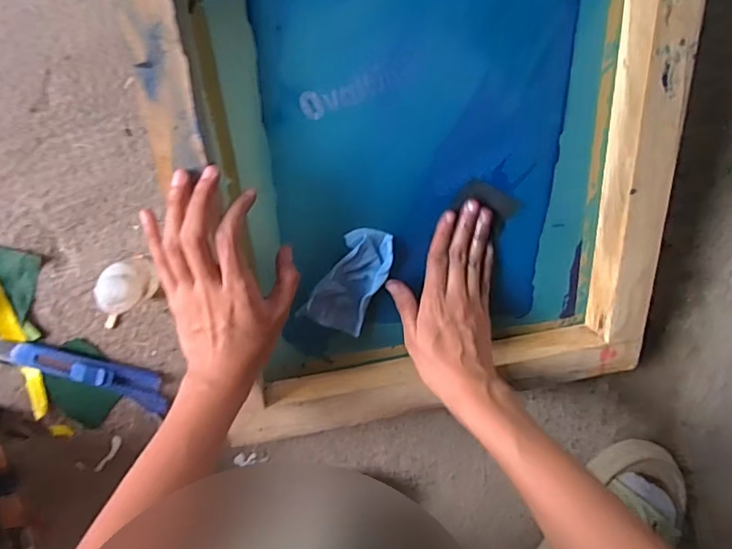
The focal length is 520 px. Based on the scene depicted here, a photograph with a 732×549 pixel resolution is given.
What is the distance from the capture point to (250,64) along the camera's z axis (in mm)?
351

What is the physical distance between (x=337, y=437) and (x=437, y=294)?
0.172m

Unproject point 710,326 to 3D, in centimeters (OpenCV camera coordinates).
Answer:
(35.0, 5.4, 53.7)

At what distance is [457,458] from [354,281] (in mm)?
212

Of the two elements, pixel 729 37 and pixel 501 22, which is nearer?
pixel 501 22

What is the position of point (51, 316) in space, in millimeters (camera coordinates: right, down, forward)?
(-272, 37, 437)

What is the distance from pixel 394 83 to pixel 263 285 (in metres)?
0.182

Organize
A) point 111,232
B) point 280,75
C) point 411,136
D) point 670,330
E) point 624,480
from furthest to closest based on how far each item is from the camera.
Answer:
point 670,330, point 624,480, point 111,232, point 411,136, point 280,75

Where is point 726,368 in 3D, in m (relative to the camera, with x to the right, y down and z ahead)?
(0.373, 0.098, 0.547)

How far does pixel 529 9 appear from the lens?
0.377 meters

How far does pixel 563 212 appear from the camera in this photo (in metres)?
0.445

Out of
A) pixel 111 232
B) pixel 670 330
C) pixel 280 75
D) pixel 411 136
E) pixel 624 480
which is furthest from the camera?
pixel 670 330

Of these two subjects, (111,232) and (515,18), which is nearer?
(515,18)

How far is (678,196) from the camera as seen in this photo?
523 mm

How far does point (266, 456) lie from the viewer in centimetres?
47.6

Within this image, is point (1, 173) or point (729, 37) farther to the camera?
point (729, 37)

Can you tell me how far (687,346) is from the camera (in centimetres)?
54.0

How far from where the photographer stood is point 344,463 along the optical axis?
0.485m

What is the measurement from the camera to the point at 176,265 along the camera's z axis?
1.118 ft

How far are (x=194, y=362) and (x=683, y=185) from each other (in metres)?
0.485

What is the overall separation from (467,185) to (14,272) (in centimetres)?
38.3

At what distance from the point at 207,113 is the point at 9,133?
0.197m

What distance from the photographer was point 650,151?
0.395 meters
